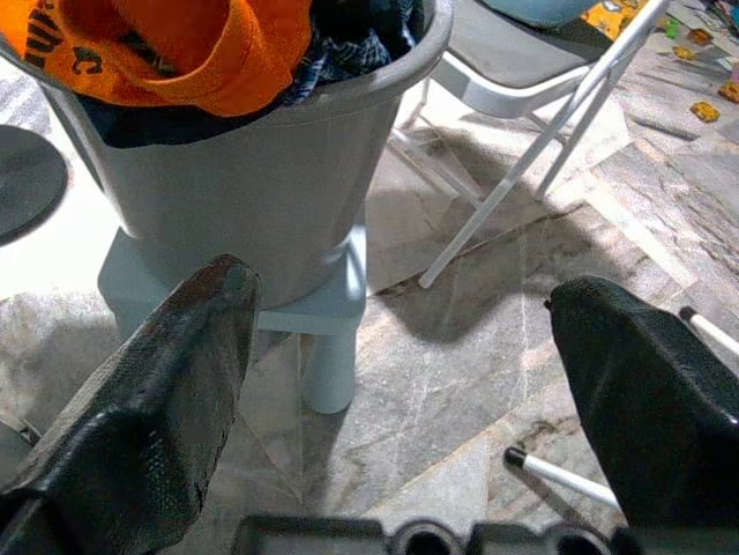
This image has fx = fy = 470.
Seen from the camera, the point at (691, 334) lies at a depth of 73 mm.
Between the point at (450, 117) and the point at (695, 359), the one lying at greater depth is the point at (450, 117).
Of the two, the point at (673, 489) and the point at (665, 171), the farther is the point at (665, 171).
The point at (575, 272) lies at roughly 1030 mm from the camera.
Seen from the camera, the point at (27, 155) lies at a depth of 899 mm.
